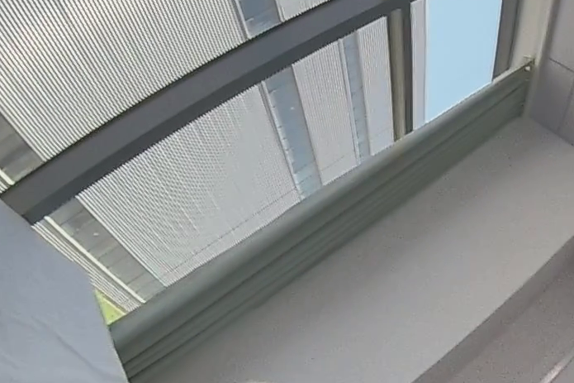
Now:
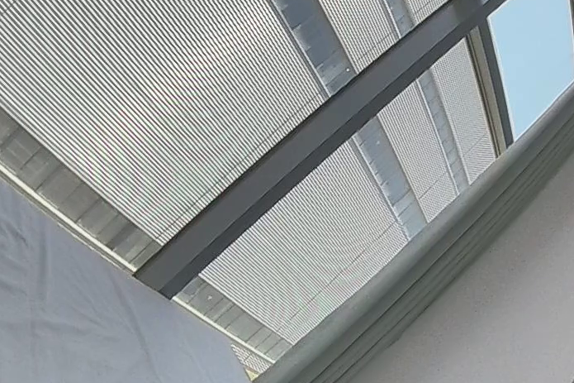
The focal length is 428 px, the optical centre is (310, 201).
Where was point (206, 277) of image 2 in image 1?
[85, 205]
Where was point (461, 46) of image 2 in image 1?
[380, 24]
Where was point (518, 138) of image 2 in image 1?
[419, 127]
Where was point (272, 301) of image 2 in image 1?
[151, 239]
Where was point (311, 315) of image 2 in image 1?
[188, 259]
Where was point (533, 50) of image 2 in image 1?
[452, 47]
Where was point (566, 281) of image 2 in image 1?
[437, 274]
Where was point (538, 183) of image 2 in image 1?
[430, 175]
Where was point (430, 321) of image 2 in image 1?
[299, 289]
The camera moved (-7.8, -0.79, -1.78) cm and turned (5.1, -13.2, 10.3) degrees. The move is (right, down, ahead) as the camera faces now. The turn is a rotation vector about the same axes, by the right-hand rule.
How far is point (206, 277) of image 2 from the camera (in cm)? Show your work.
Same point in image 1: (85, 205)
Lens distortion: too large to triangulate
Estimated depth ≈ 148.3 cm
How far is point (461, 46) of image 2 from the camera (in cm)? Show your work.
Same point in image 1: (380, 24)
Lens distortion: too large to triangulate
Estimated depth ≈ 168.9 cm
